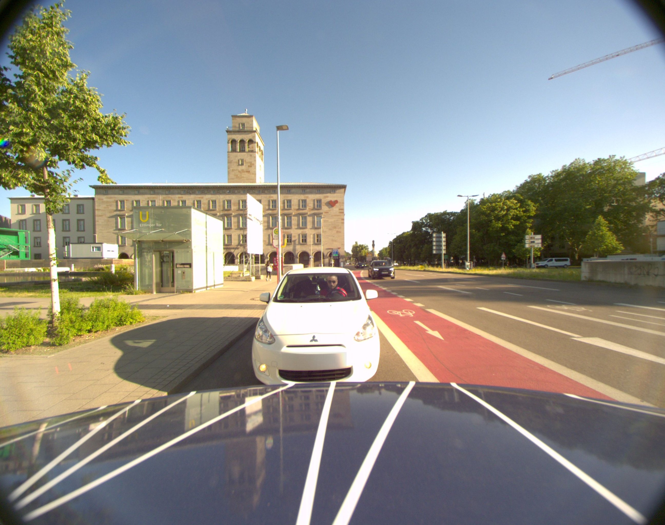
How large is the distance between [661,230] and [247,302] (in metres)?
71.9

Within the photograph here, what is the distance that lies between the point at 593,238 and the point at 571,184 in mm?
39963

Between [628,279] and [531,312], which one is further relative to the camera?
[628,279]

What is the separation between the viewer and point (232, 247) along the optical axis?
5571 cm

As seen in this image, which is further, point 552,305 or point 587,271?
point 587,271

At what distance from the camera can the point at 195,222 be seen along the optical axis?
458 inches

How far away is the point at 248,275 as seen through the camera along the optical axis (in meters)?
21.0

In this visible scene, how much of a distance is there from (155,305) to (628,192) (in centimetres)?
8632

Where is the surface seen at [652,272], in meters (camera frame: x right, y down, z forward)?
(13.36, 0.31, 9.80)

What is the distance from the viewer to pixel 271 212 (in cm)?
5556

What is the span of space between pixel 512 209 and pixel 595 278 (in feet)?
157

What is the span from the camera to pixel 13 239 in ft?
151

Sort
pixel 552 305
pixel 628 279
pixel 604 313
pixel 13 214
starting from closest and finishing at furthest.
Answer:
pixel 604 313, pixel 552 305, pixel 628 279, pixel 13 214

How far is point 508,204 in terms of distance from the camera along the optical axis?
5127 cm

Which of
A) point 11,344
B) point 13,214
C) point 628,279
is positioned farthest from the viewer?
point 13,214

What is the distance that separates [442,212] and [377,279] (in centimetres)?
6265

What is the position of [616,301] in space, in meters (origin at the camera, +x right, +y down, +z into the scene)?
(9.93, 1.28, 8.22)

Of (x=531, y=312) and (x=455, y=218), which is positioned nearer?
(x=531, y=312)

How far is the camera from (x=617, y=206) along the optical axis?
51.4 metres

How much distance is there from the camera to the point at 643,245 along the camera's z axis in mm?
53489

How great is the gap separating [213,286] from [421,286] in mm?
12606

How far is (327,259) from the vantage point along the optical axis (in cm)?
5616

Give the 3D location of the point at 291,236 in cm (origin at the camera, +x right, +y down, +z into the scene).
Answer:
(-1120, -740, 6169)
